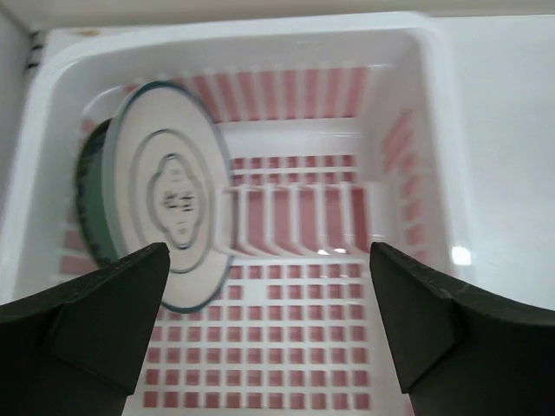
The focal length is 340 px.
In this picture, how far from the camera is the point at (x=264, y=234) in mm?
331 millimetres
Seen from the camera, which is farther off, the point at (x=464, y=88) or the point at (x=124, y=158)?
The point at (x=464, y=88)
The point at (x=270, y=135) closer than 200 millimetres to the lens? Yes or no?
No
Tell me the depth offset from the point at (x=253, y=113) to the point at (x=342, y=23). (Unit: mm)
-96 millimetres
